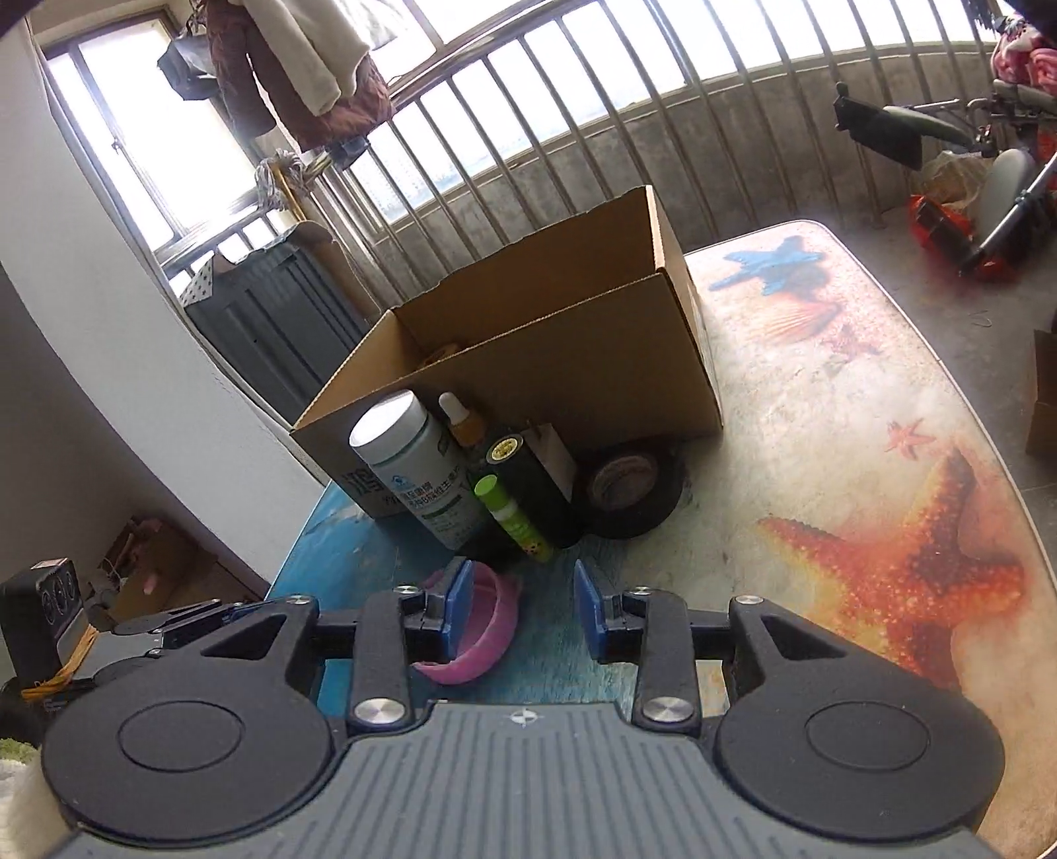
### How wide is the white-capped jar seen at [405, 445], for grasping purposes?
1: 89 millimetres 2: 152 millimetres 3: 260 millimetres 4: 52 millimetres
4

### Measure the white-capped jar seen at [405, 445] for me, longest side.
1: 61 millimetres 2: 109 millimetres
2

### Estimate how far from the lens the white-capped jar seen at [405, 445] is.
1: 548 millimetres 2: 297 millimetres
2

### Find the depth of the cardboard box seen at [578, 329].
1: 174 millimetres 2: 261 millimetres 3: 584 millimetres 4: 390 millimetres
2

